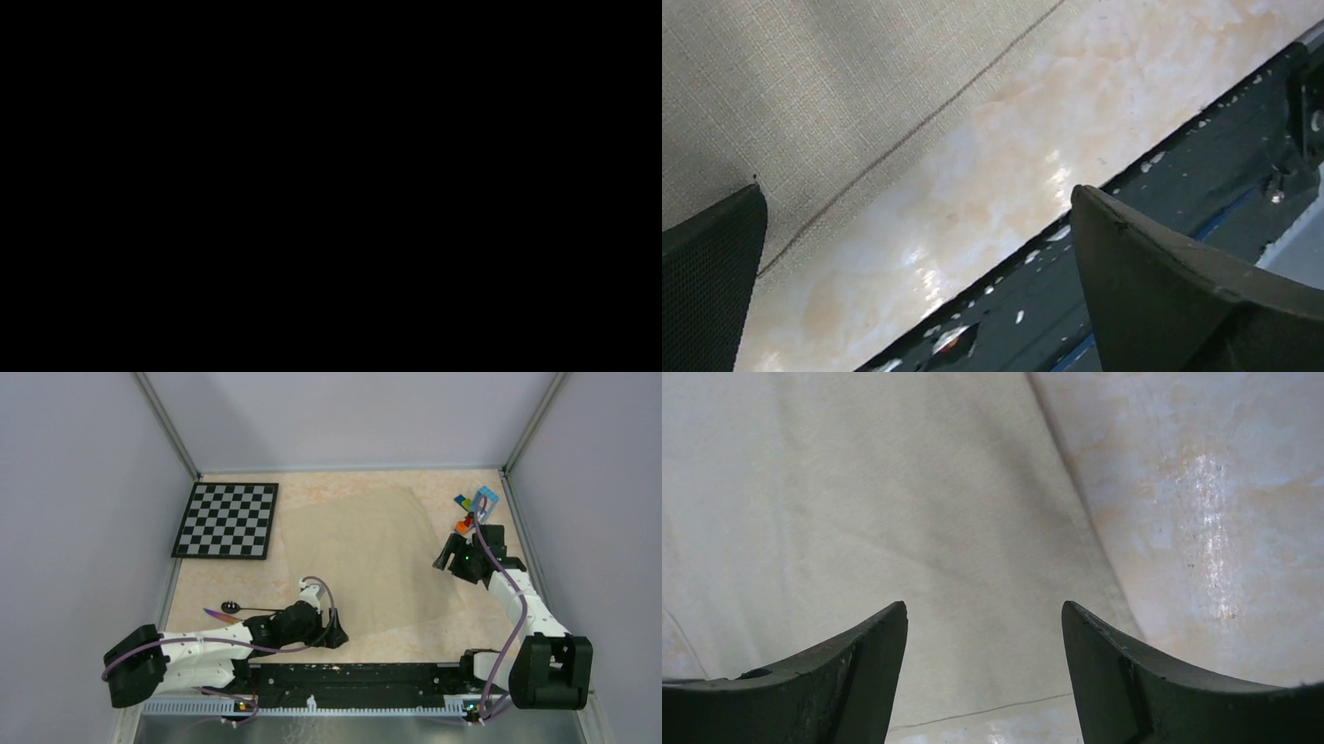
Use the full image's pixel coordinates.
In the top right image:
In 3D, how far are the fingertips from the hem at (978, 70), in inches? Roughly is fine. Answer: ~2 in
